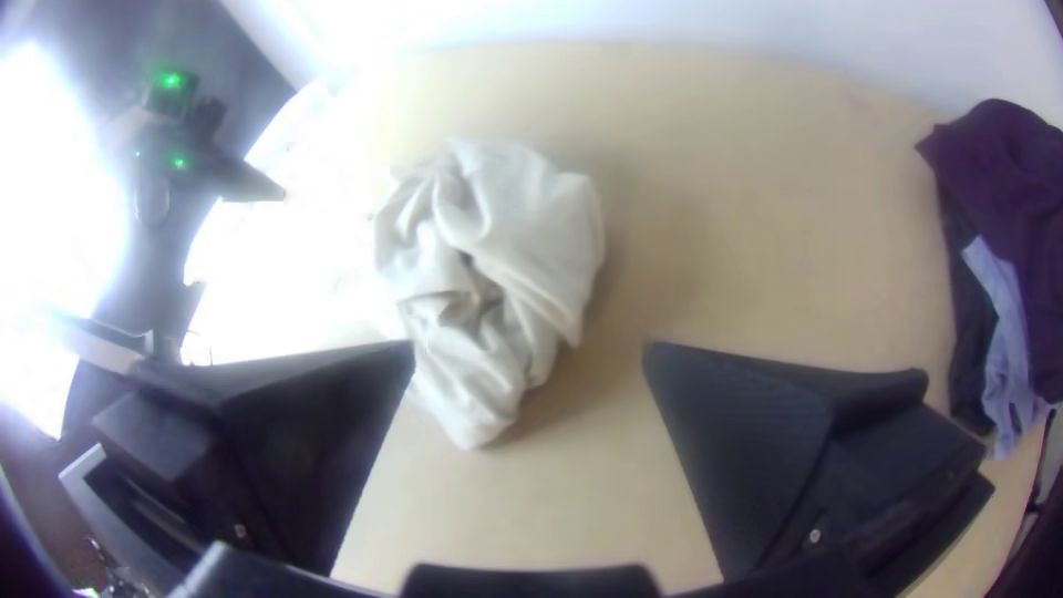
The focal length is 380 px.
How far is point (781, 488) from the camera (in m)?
0.046
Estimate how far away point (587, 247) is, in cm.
24.9
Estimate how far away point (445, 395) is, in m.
0.242
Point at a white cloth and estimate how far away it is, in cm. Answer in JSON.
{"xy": [488, 235], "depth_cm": 22.9}
